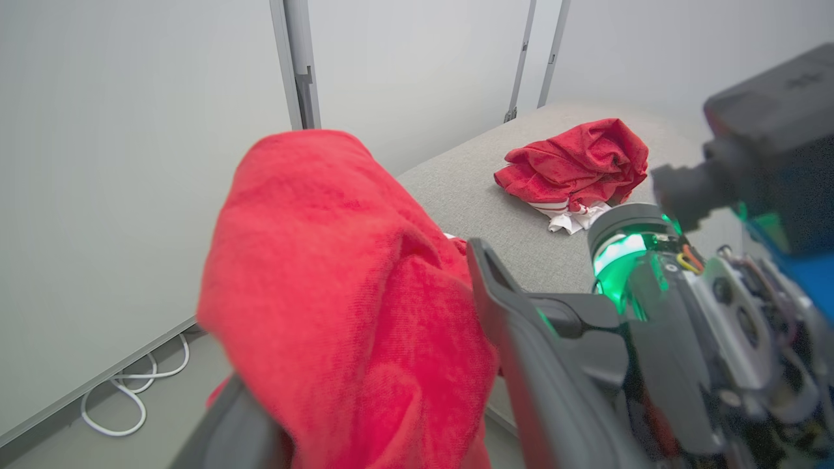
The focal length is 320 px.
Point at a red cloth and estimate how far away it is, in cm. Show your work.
Location: (583, 167)
Edge pixels: (564, 132), (580, 204)
Apparent size = √((580 - 564)² + (204 - 132)²) = 74 px
Physical size ≈ 9.3 cm
Depth = focal length × physical size / apparent size = 320 × 9.3 / 74 = 40.2 cm
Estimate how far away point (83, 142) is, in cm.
40.9
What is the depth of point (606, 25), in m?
1.091
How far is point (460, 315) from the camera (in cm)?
9.6
